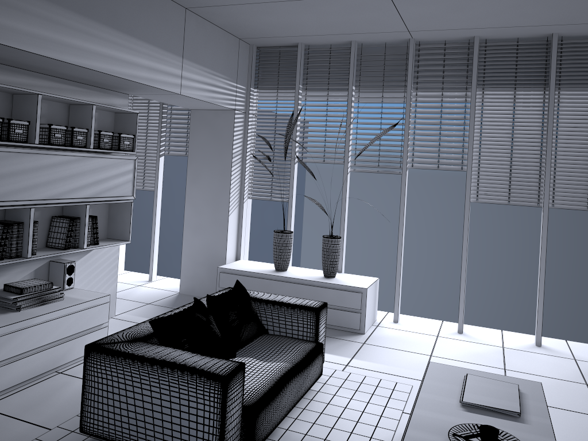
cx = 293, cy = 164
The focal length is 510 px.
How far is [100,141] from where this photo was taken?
4.34 meters

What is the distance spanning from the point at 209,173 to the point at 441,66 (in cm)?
289

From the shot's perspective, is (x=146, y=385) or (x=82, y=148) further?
(x=82, y=148)

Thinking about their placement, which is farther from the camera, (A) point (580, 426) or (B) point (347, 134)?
(B) point (347, 134)

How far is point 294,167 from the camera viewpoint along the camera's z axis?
5902 millimetres

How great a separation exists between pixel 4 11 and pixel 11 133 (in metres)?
0.87

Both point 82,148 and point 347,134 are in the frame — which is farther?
point 347,134

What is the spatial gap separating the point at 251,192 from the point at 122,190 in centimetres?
192

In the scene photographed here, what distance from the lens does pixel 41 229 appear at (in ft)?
13.6

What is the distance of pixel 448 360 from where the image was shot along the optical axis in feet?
14.4

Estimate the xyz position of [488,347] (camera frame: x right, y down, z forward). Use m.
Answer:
(1.83, 1.73, 4.78)

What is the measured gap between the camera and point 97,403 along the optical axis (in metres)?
2.71

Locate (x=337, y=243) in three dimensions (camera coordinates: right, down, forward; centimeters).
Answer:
(45, 83, 531)

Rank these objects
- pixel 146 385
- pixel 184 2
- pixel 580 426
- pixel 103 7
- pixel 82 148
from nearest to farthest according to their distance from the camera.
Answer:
pixel 146 385 → pixel 580 426 → pixel 103 7 → pixel 82 148 → pixel 184 2

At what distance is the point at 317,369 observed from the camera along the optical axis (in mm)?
3544

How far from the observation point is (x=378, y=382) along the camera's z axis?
381 centimetres

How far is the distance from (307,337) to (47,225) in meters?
2.32

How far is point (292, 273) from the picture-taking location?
5.48 meters

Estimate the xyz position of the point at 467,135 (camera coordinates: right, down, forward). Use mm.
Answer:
(1823, -299, 5330)

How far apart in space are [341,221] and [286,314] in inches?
78.3

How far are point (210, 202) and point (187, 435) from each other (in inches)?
142

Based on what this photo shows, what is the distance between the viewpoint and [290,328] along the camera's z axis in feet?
12.5

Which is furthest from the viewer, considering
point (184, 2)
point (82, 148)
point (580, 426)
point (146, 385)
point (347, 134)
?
point (347, 134)
